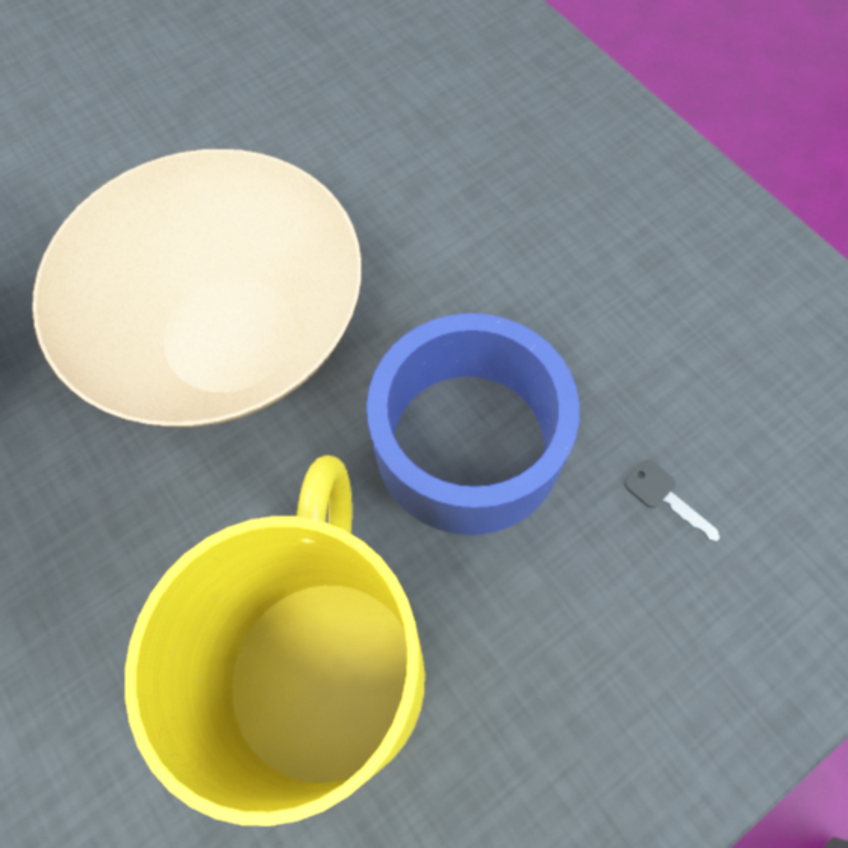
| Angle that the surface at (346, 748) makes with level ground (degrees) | 0° |
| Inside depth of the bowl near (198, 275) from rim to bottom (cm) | 5 cm |
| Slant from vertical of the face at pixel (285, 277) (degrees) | 45° |
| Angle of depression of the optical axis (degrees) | 67° |
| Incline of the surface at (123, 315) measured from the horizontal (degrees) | 48° |
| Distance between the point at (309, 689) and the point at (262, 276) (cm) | 22 cm |
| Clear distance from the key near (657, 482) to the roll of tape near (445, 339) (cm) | 3 cm |
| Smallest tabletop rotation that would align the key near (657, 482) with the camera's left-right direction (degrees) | 45° |
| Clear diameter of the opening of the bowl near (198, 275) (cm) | 15 cm |
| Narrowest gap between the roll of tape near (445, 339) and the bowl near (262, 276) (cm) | 2 cm |
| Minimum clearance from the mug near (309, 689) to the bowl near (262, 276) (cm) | 4 cm |
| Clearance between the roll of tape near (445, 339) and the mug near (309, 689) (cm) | 2 cm |
